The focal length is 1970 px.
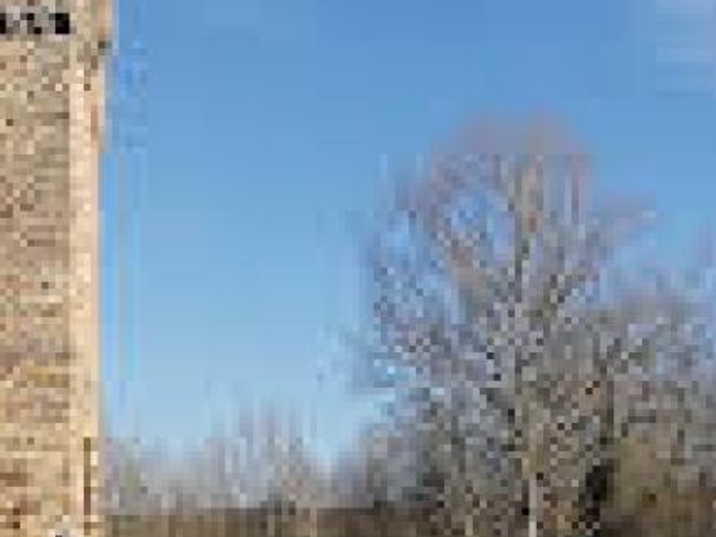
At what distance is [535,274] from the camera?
4252cm

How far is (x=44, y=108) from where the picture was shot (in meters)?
24.1

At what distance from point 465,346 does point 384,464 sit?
27.7m

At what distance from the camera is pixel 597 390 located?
44.8 metres

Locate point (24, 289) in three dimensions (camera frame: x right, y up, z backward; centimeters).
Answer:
(-404, -26, -2376)

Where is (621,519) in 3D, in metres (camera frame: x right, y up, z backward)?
(6.34, -6.10, -49.33)

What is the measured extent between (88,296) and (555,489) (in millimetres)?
19473

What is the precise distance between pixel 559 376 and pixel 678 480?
13.2m

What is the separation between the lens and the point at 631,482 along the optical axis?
50.4 m

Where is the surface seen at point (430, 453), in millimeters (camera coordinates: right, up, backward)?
(1617, -4230, -45730)

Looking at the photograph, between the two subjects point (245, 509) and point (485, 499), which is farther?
point (245, 509)

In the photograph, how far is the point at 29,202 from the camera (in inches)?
942

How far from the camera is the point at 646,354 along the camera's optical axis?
46.4 meters

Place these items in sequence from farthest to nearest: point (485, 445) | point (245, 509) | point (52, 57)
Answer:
point (245, 509) → point (485, 445) → point (52, 57)

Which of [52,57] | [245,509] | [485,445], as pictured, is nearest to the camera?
[52,57]

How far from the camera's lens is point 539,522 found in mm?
43952

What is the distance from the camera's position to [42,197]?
78.5 ft

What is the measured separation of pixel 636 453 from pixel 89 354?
26.8m

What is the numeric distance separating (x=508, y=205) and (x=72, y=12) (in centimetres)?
1969

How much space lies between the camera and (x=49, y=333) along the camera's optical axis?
23.7 metres

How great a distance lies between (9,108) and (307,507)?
50.7 meters
